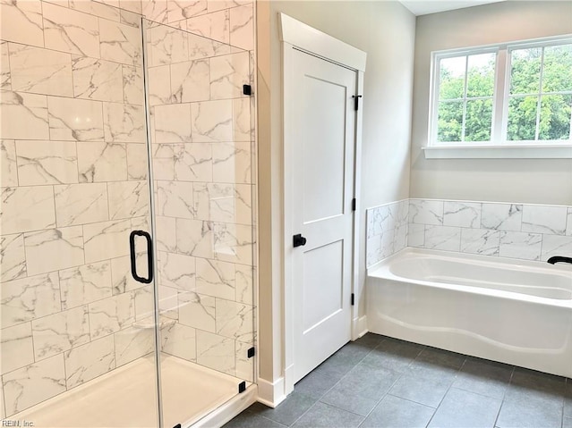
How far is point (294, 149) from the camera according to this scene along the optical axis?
2422 millimetres

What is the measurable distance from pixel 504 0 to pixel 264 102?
257 centimetres

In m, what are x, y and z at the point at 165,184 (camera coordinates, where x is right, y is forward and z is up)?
(-0.74, 2.58, 0.18)

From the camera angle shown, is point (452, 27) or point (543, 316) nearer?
point (543, 316)

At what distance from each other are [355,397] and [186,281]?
124 cm

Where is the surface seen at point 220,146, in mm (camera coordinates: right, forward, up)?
(-378, 2424, 393)

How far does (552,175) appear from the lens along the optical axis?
3435 mm

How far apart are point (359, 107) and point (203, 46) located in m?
1.21

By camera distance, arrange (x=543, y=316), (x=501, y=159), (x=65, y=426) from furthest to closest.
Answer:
1. (x=501, y=159)
2. (x=543, y=316)
3. (x=65, y=426)

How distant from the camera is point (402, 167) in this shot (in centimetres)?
391

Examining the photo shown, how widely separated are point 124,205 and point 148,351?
3.33ft

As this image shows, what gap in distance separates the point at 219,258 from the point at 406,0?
2.68 metres

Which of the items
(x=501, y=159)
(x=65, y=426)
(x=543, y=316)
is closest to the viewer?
(x=65, y=426)

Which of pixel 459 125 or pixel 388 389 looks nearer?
pixel 388 389

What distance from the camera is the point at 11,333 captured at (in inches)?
86.9

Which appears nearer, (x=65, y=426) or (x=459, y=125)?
(x=65, y=426)

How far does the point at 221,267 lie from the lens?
2.51 metres

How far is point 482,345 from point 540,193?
4.69 ft

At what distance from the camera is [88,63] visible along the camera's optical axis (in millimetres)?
2501

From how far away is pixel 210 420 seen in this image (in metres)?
2.17

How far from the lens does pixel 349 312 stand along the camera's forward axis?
3.19 meters

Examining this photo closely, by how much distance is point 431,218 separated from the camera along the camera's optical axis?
4.00 m

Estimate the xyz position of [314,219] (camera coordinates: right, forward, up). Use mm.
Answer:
(184, 2687, -34)
